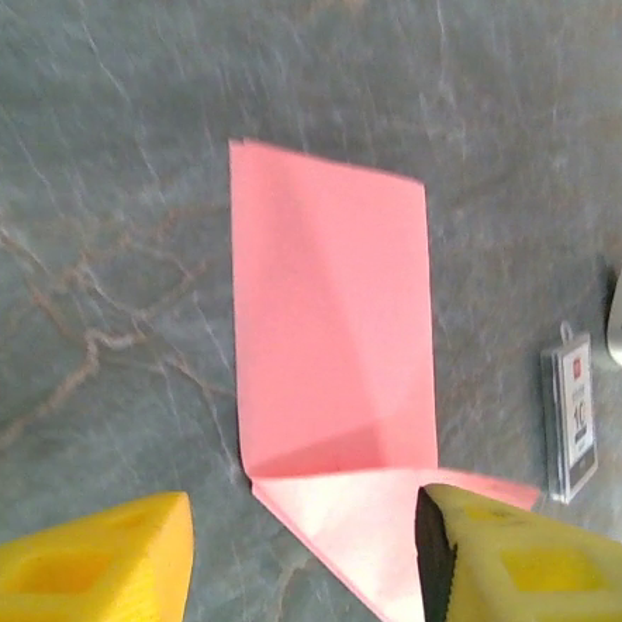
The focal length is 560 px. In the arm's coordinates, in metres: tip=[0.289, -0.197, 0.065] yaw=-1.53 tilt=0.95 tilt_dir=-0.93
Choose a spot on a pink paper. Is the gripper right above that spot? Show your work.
Pink paper: at (334, 310)
Spot straight below the gripper: (134, 465)
Error right in the picture ≈ 0.073 m
Error up in the picture ≈ 0.038 m
Picture right, in the arm's axes = (cos(yaw), sin(yaw)) = (cos(-1.53), sin(-1.53)) = (0.041, -0.999)
Picture up, in the arm's axes = (-sin(yaw), cos(yaw)) = (0.999, 0.041)
Move = error right * picture right + error up * picture up = 0.073 * (0.041, -0.999) + 0.038 * (0.999, 0.041) = (0.041, -0.071) m
Goal = tip + move = (0.289, -0.197) + (0.041, -0.071) = (0.330, -0.268) m
Length of the move = sqrt(0.041^2 + (-0.071)^2) = 0.082 m
Lined up (within 0.02 m)? 0.082 >= 0.02, so no
